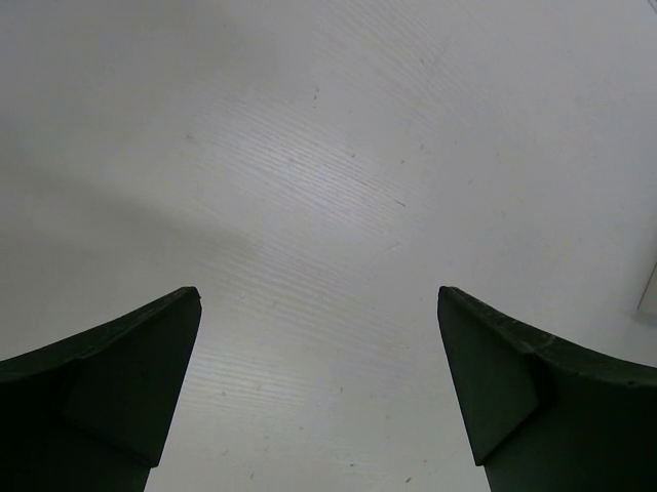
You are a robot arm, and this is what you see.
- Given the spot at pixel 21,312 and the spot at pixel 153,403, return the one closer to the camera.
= spot at pixel 153,403
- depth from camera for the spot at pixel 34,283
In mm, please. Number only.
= 206
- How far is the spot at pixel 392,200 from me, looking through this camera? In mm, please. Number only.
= 289
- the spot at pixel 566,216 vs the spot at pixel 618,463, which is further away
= spot at pixel 566,216
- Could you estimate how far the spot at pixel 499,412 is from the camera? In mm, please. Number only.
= 97
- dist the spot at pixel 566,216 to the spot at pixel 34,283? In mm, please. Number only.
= 416
